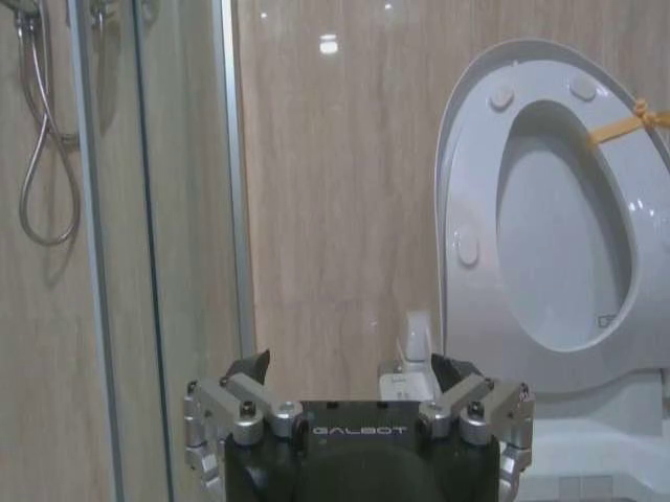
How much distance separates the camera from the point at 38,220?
86.9 cm

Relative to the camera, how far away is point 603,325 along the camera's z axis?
0.551 metres

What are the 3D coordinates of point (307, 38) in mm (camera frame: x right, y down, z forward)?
(-72, -400, 834)

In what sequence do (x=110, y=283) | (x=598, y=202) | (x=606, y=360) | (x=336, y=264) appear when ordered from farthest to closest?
1. (x=336, y=264)
2. (x=598, y=202)
3. (x=606, y=360)
4. (x=110, y=283)

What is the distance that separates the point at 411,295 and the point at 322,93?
0.434 metres

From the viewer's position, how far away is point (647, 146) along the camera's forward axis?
530 millimetres

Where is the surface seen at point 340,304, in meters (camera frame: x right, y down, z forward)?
(0.010, 0.093, 0.831)

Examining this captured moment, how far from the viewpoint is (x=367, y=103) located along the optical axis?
834 mm

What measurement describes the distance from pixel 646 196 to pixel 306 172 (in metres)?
0.646

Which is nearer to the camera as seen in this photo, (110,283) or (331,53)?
(110,283)

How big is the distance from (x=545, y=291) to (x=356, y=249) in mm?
408

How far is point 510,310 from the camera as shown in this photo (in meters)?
0.494

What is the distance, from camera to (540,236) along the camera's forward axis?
0.579m

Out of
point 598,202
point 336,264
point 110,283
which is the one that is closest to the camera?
point 110,283

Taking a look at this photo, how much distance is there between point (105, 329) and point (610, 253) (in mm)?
722

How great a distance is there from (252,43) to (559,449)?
87.5 cm

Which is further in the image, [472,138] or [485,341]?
[472,138]

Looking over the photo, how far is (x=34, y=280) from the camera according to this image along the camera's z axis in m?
0.879

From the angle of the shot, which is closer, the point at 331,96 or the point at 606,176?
the point at 606,176

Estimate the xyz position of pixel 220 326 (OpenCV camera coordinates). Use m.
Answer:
(-0.251, 0.118, 0.733)

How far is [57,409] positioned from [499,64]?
1.213 metres

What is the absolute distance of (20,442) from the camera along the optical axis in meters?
0.890

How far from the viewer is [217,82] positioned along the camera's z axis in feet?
2.539
